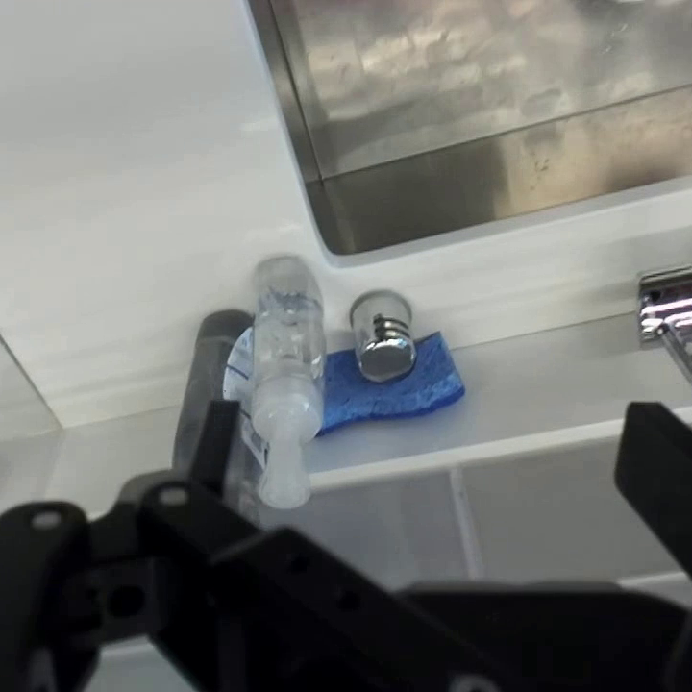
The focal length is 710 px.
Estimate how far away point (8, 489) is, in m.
0.551
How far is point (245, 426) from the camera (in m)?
0.430
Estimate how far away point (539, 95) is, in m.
0.433
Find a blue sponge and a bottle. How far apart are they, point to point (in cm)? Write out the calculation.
Blue sponge: pixel (361, 400), depth ≈ 48.7 cm
Bottle: pixel (288, 328), depth ≈ 45.3 cm
Difference in the image plane ≈ 7.0 cm
Depth difference = 48.7 - 45.3 = 3.4 cm
Total distance = √(difference in the image plane² + depth difference²) = √(7.0² + 3.4²) = 7.8 cm
